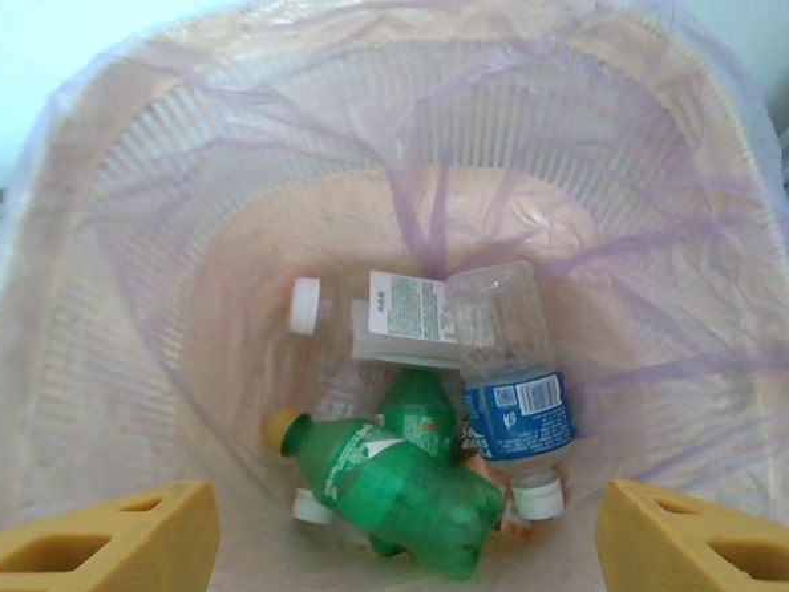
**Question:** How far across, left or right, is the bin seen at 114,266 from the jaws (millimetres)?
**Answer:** 121 left

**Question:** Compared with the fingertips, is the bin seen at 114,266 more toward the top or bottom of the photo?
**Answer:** top

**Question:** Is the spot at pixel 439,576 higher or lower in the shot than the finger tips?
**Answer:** lower

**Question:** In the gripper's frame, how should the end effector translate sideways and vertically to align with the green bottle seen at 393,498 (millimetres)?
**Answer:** 8 left, then 165 down

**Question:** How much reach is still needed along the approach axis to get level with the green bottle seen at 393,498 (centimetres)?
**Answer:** 16.0

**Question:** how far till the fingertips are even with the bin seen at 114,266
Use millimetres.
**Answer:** 130

